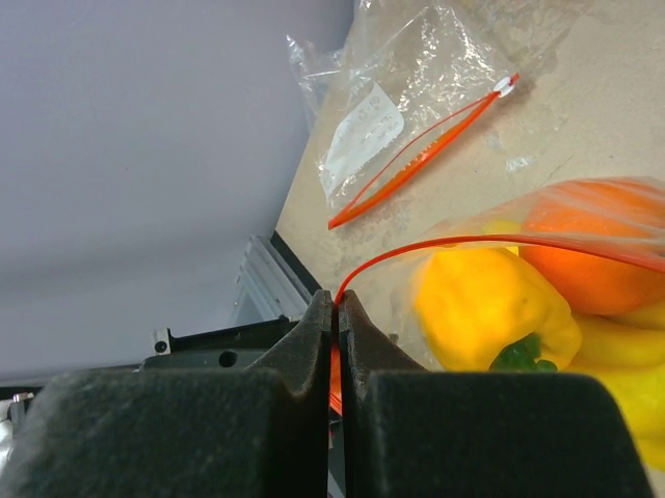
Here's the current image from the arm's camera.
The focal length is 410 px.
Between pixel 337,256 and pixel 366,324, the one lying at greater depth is pixel 337,256.
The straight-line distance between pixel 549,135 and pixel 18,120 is 546 millimeters.
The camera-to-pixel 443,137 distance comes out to 388 millimeters.
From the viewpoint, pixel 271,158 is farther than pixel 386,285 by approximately 187 millimeters.
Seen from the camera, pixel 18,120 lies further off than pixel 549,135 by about 122 millimeters.
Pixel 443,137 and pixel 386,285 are 165 millimeters apart.
